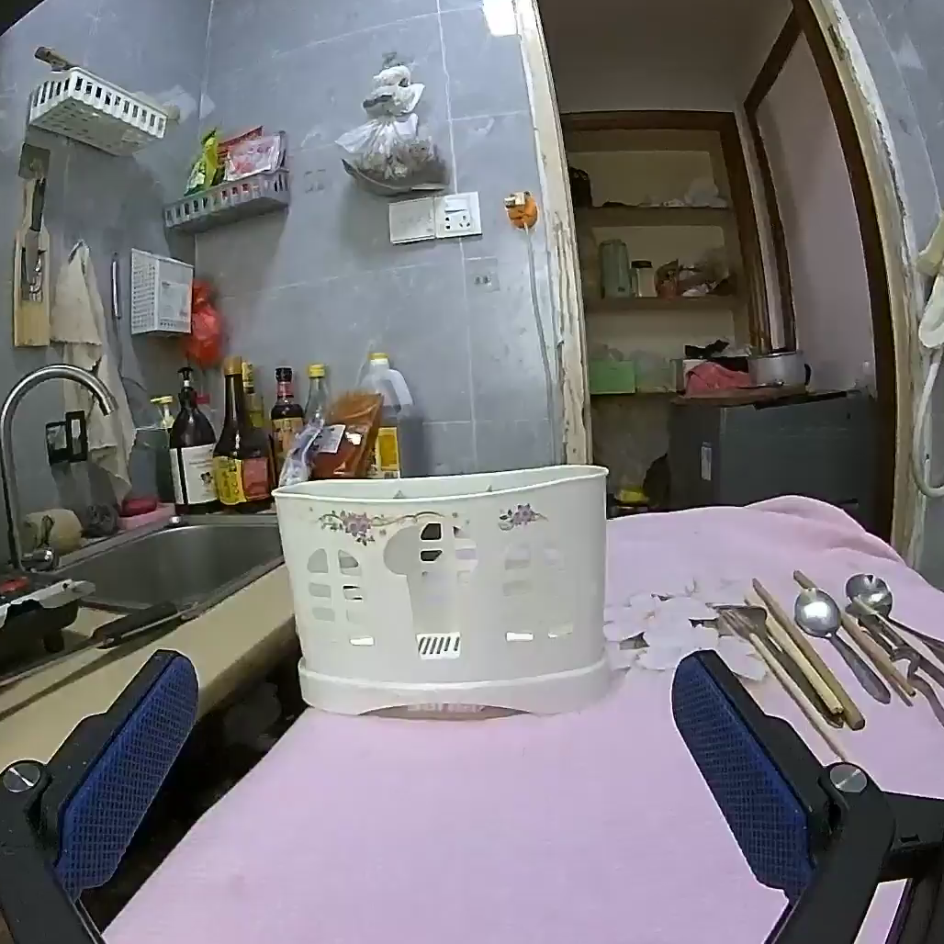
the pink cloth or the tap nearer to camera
pink cloth
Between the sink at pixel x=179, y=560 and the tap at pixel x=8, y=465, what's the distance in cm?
35.7
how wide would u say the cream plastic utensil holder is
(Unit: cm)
17.5
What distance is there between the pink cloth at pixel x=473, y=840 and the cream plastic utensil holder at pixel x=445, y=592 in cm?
12.7
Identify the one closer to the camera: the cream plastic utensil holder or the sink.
cream plastic utensil holder
